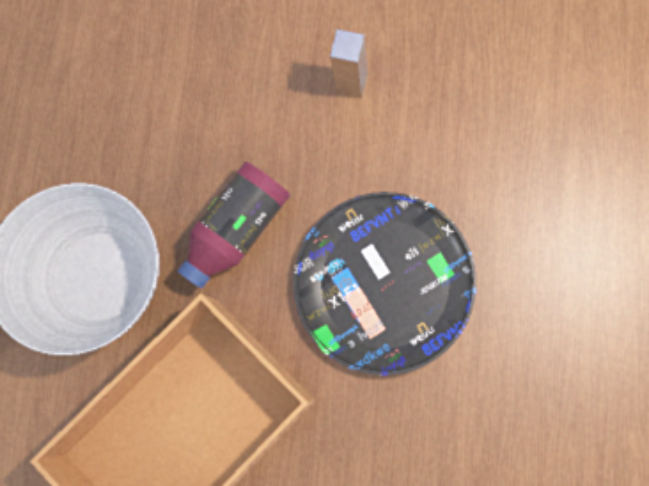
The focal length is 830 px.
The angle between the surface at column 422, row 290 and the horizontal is 0 degrees.
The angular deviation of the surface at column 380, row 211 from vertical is 67 degrees.
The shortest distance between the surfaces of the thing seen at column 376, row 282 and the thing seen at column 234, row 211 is 4 centimeters.
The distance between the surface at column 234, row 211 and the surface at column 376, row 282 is 16 centimeters.
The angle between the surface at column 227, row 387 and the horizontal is 0 degrees.
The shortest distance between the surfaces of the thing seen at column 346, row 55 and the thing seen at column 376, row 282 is 11 centimeters.
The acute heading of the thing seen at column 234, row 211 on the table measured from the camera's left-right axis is 54 degrees.
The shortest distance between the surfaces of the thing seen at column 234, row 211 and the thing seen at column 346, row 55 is 12 centimeters.
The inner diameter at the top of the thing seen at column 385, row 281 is 18 centimeters.
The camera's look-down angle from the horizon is 80 degrees.
